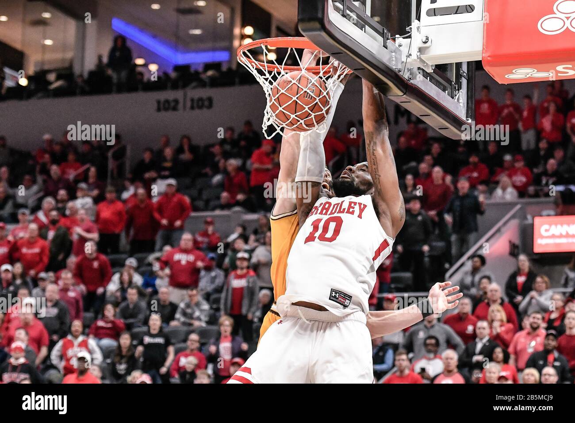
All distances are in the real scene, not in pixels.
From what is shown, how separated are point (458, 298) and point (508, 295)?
5.36m

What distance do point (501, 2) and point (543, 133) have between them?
773 cm

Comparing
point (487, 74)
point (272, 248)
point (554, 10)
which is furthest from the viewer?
point (487, 74)

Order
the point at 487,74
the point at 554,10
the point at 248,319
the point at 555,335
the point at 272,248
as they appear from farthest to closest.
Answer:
the point at 487,74
the point at 248,319
the point at 555,335
the point at 272,248
the point at 554,10

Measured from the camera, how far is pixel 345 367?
13.4 ft

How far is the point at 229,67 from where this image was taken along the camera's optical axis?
15305 millimetres

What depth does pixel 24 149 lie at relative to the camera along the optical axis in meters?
15.6

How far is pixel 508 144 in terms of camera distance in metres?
11.6

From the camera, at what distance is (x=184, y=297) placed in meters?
10.7

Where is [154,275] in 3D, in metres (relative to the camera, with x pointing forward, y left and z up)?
(11.28, 1.84, -0.88)

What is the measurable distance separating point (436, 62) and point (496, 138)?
7.71m

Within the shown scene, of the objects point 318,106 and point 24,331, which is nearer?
point 318,106

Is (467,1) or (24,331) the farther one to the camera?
(24,331)

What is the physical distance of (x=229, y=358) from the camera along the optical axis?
941 centimetres

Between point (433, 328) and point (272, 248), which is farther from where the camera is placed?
point (433, 328)

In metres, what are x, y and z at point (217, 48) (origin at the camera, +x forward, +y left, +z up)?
(16.19, 1.38, 3.23)

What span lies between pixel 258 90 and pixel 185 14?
298 cm

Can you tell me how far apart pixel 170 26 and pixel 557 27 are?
13417 mm

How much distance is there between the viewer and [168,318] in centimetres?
1025

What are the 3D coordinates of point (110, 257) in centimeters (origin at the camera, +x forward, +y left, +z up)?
(1201, 260, -68)

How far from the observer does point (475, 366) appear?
340 inches

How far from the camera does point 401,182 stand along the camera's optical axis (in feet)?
37.1

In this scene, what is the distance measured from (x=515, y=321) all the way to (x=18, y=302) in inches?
246
